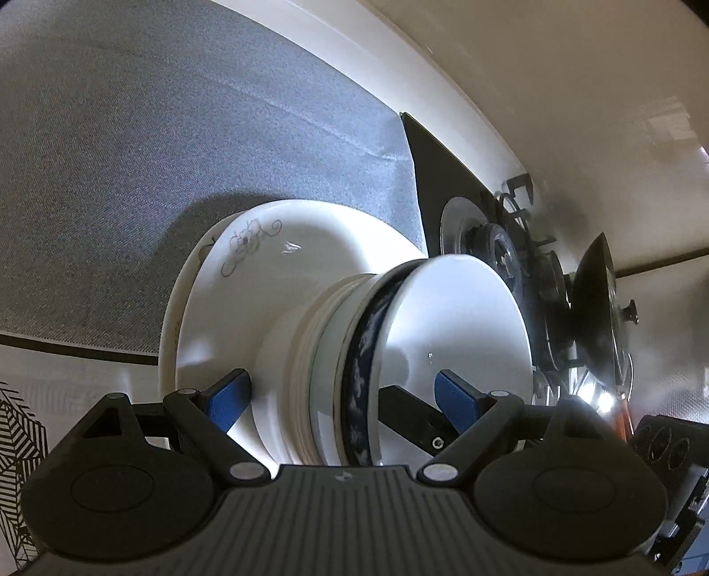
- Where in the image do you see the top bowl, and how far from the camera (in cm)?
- x=461, y=319, 16.1 centimeters
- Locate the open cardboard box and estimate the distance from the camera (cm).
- No open cardboard box visible
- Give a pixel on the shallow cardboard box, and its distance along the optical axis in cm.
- Not in this picture
